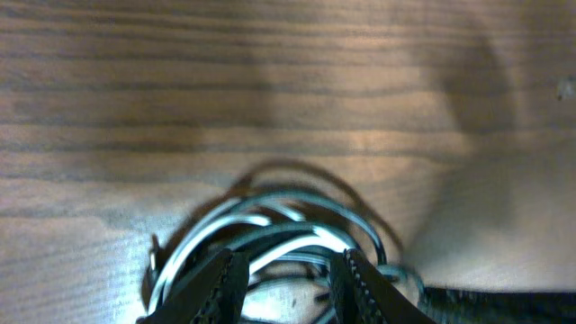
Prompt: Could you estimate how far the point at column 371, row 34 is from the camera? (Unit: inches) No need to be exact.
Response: 6 inches

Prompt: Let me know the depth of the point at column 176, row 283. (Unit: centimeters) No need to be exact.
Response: 14 centimeters

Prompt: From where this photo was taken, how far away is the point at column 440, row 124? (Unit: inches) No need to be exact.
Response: 7 inches

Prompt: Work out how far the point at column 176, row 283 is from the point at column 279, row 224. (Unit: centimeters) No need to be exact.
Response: 6 centimeters

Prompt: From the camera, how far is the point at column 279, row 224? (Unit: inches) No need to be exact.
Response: 6 inches

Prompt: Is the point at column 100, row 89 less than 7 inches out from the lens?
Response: yes

